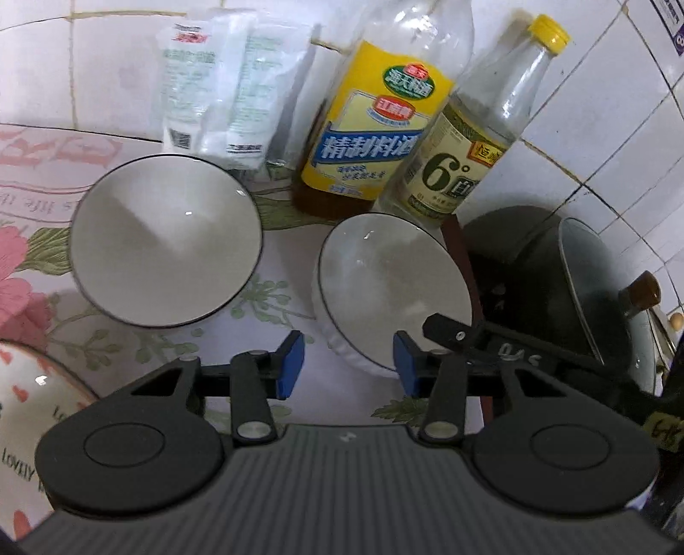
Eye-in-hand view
Prompt: Find the depth of the salt bag at pixel (222,86).
Response: Approx. 199 millimetres

Prompt: Estimate how far the spot at (377,206) lies from the salt bag at pixel (222,86) in the physical scene.
Response: Approx. 192 millimetres

Prompt: Distance of the spot at (306,212) from camera < 150 millimetres?
Response: No

